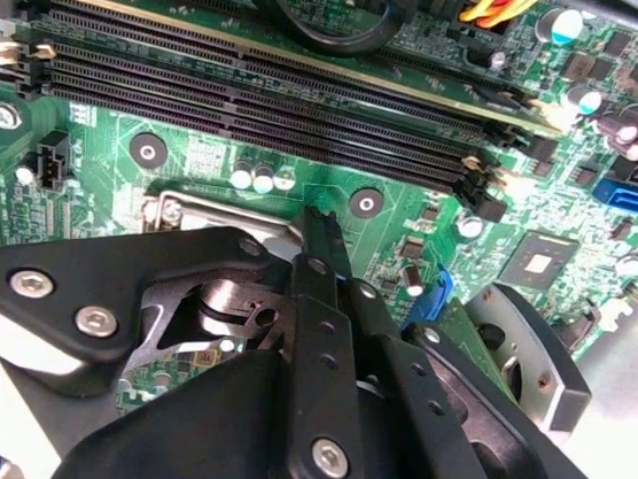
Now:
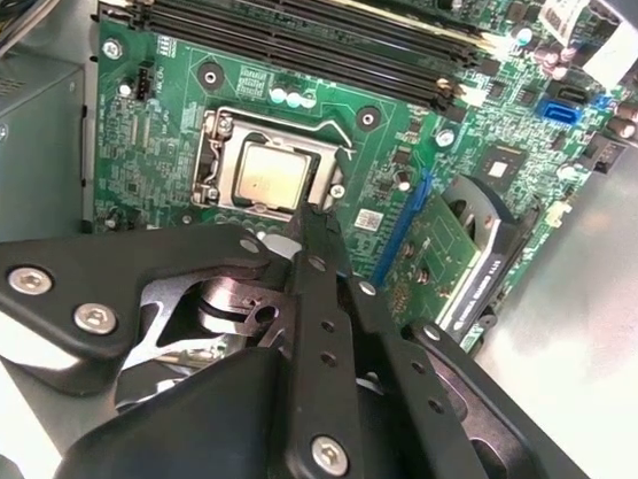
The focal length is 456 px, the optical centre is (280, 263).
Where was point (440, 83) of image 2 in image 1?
[467, 162]
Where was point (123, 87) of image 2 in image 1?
[21, 171]
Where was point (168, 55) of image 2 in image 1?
[86, 124]
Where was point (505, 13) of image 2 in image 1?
[562, 68]
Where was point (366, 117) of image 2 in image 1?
[364, 202]
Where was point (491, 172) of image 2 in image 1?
[529, 267]
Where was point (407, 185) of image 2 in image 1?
[419, 289]
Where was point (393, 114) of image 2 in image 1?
[400, 197]
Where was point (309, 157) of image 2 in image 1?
hidden
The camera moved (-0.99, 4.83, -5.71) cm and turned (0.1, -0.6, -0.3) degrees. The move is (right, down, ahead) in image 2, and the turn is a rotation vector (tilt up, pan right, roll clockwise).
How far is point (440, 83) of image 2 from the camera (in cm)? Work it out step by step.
Match in image 1: (467, 162)
Lens distortion: small
Without the rotation = (467, 162) rotated by (-0.1, 0.6, 0.3) degrees = (473, 163)
Shift in y = 163 - 83 = 80 px
Pixels from centre = 163 - 263 = -100 px
Depth = (focal length * move down - pixels from centre * move ahead) / shift = (456 * 4.83 - (-100) * (-5.71)) / 80 = (2202.48 - 571) / 80 = 1631.48 / 80 = 20.4 cm
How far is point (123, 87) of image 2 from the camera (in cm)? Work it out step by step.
Match in image 1: (21, 171)
Lens distortion: small
Without the rotation = (21, 171) rotated by (-0.1, 0.6, 0.3) degrees = (28, 171)
Shift in x = 28 - 123 = -95 px
Pixels from centre = 28 - 280 = -252 px
Depth = (focal length * move right - pixels from centre * move ahead) / shift = (456 * (-0.99) - (-252) * (-5.71)) / (-95) = (-451.44 - 1438.92) / (-95) = -1890.36 / (-95) = 19.9 cm
